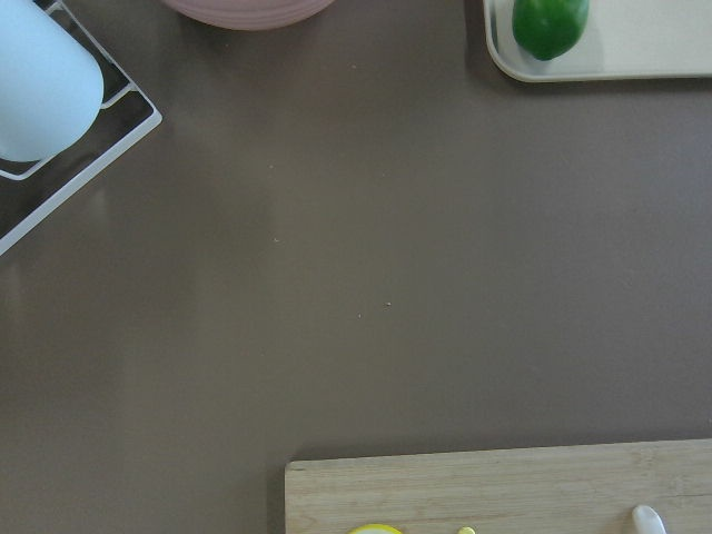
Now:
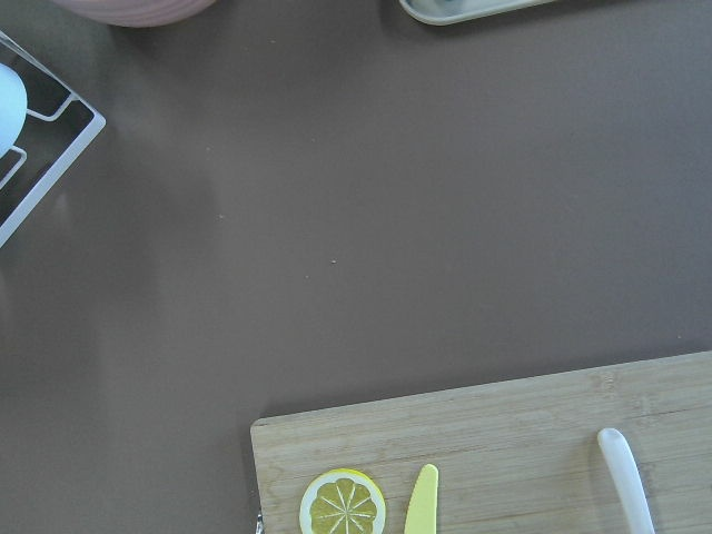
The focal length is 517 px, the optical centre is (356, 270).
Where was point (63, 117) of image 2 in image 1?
[117, 107]
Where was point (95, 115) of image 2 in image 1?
[154, 110]
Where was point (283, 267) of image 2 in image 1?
[335, 302]
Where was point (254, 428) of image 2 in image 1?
[289, 472]
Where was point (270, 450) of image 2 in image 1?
[304, 497]
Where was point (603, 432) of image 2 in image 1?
[638, 509]
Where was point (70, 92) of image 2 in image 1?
[129, 82]
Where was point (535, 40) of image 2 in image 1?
[611, 113]
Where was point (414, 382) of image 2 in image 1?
[456, 438]
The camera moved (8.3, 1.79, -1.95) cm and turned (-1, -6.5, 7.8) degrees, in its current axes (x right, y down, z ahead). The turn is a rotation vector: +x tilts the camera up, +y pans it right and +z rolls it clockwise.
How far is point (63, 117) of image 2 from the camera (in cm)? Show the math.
In image 1: (117, 107)
Lens distortion: small
Corrected for the turn = (117, 107) rotated by (1, 6.5, -7.8) degrees = (164, 134)
Disparity in x = 164 − 63 = 101 px
Pixels from centre = 164 − 356 = -192 px
Depth = (focal length × move right − pixels from centre × move ahead) ÷ disparity = (517 × 8.3 − (-192) × (-1.95)) ÷ 101 = (4291.1 − 374.4) ÷ 101 = 3916.7 ÷ 101 = 38.8 cm
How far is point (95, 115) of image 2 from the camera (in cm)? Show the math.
In image 1: (154, 110)
Lens distortion: small
Corrected for the turn = (154, 110) rotated by (1, 6.5, -7.8) degrees = (199, 131)
Disparity in x = 199 − 95 = 104 px
Pixels from centre = 199 − 356 = -157 px
Depth = (focal length × move right − pixels from centre × move ahead) ÷ disparity = (517 × 8.3 − (-157) × (-1.95)) ÷ 104 = (4291.1 − 306.15) ÷ 104 = 3984.95 ÷ 104 = 38.3 cm
